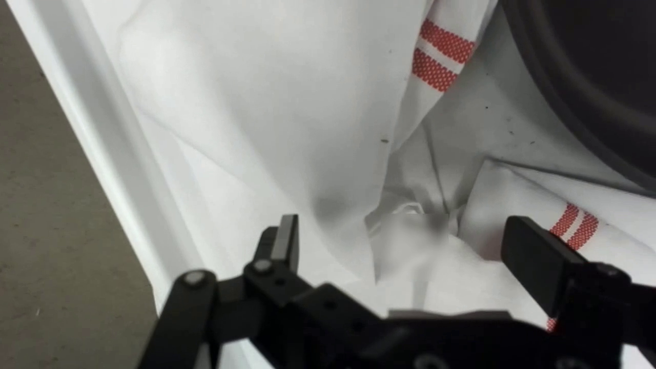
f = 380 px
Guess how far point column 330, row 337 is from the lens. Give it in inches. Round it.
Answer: 3 inches
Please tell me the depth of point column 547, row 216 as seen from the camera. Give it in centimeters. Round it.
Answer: 22 centimeters
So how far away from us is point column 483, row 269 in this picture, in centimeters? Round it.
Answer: 21 centimeters
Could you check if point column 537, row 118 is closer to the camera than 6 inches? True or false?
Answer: false
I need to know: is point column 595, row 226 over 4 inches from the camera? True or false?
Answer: true
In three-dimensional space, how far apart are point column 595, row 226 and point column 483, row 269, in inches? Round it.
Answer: 3 inches
